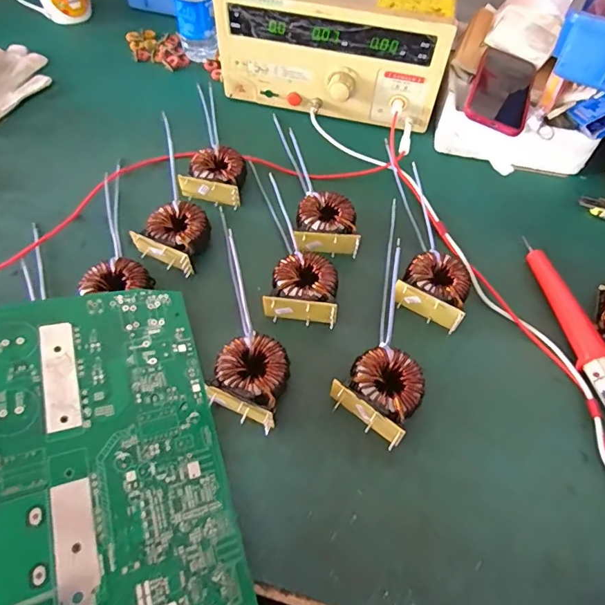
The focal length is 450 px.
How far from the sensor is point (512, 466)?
1.407 feet

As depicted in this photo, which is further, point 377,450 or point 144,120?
point 144,120

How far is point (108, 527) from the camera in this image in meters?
0.344

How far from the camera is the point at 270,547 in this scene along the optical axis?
393mm

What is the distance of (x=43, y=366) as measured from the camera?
376 millimetres

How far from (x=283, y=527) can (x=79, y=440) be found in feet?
0.592

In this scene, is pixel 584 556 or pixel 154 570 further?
pixel 584 556

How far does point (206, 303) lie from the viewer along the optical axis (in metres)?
0.542

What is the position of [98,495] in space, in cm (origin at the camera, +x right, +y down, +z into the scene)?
(-14.9, 13.9, 35.0)

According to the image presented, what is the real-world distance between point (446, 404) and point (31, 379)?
36.9 cm

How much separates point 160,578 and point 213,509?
55 mm

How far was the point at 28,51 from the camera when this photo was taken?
721 mm

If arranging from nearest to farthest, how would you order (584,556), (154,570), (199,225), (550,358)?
(154,570) → (584,556) → (550,358) → (199,225)

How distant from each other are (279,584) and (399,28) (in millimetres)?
600

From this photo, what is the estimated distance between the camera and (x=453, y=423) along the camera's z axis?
1.470ft

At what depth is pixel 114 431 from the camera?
1.226 feet

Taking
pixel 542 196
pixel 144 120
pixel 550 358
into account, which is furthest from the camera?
pixel 144 120

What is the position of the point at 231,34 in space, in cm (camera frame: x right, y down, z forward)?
(-9.8, -37.1, 59.2)

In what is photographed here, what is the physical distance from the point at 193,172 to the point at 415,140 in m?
0.326

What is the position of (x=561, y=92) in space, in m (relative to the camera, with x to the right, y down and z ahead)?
(0.357, -0.290, 0.586)

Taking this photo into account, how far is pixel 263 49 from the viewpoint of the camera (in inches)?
23.67

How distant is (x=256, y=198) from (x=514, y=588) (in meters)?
0.483

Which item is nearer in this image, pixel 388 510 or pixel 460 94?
pixel 388 510
